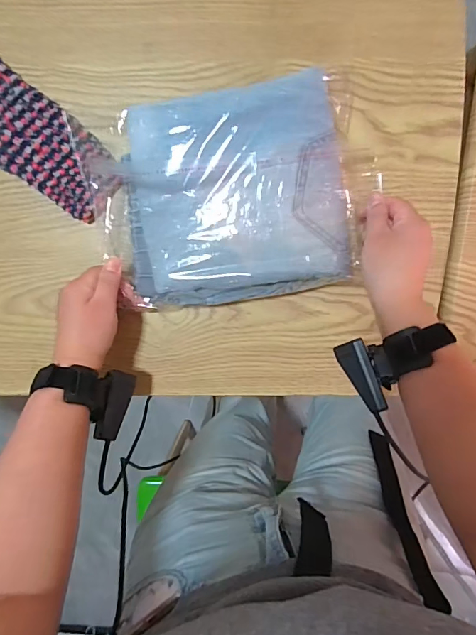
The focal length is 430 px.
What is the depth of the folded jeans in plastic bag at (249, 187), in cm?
43.1
